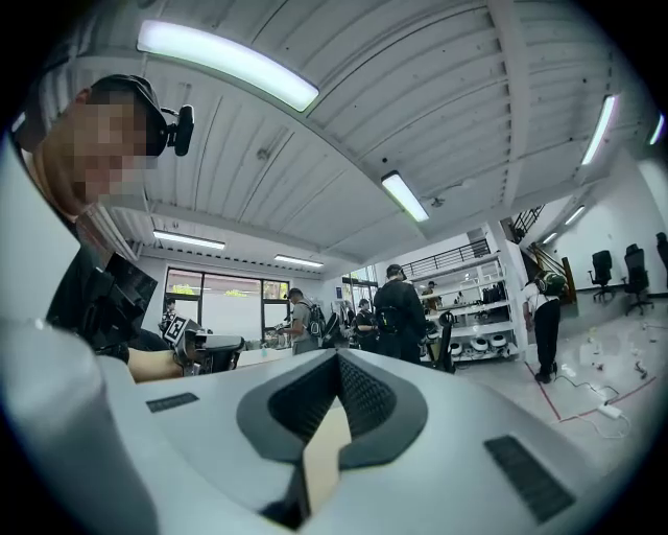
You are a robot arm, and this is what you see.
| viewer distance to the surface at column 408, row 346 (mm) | 1291 |
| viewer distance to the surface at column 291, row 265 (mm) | 4700 |
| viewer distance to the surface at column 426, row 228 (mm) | 3141 |
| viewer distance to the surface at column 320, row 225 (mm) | 2777 |
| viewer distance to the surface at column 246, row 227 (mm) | 2388 |
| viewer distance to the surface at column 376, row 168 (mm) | 1683 |
